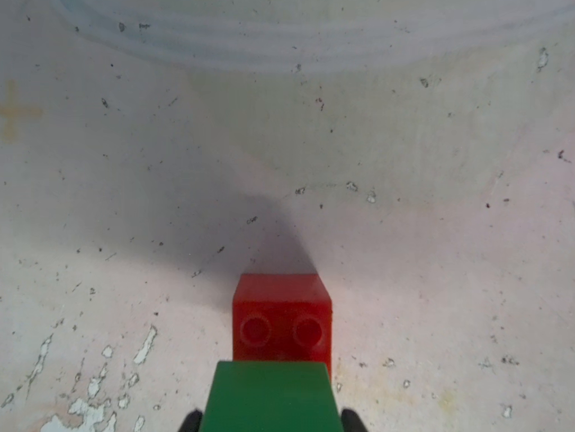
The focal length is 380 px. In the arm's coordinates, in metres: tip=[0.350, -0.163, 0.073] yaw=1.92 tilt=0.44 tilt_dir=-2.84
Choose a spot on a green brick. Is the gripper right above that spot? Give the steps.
Green brick: at (271, 418)
Where the gripper would land: (271, 415)
Offset right in the image: about 0.000 m
Offset up in the image: about 0.008 m
Image right, in the arm's axes = (cos(yaw), sin(yaw)) = (cos(1.92), sin(1.92)) = (-0.342, 0.940)
Image up, in the arm's axes = (-sin(yaw), cos(yaw)) = (-0.940, -0.342)
Move = offset right * image right + offset up * image up = 0.000 * (-0.342, 0.940) + 0.008 * (-0.940, -0.342) = (-0.008, -0.003) m
Target = tip + move = (0.350, -0.163) + (-0.008, -0.003) = (0.342, -0.166) m
Distance to move = sqrt((-0.008)^2 + (-0.003)^2) = 0.009 m
Lined up (within 0.02 m)? 0.009 < 0.02, so yes
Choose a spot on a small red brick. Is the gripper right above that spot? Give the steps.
Small red brick: at (282, 319)
Where the gripper would land: (271, 415)
Offset right in the image: about 0.004 m
Offset up in the image: about 0.016 m
Image right, in the arm's axes = (cos(yaw), sin(yaw)) = (cos(1.92), sin(1.92)) = (-0.342, 0.940)
Image up, in the arm's axes = (-sin(yaw), cos(yaw)) = (-0.940, -0.342)
Move = offset right * image right + offset up * image up = 0.004 * (-0.342, 0.940) + 0.016 * (-0.940, -0.342) = (-0.016, -0.002) m
Target = tip + move = (0.350, -0.163) + (-0.016, -0.002) = (0.334, -0.165) m
Distance to move = sqrt((-0.016)^2 + (-0.002)^2) = 0.016 m
Lined up (within 0.02 m)? 0.016 < 0.02, so yes
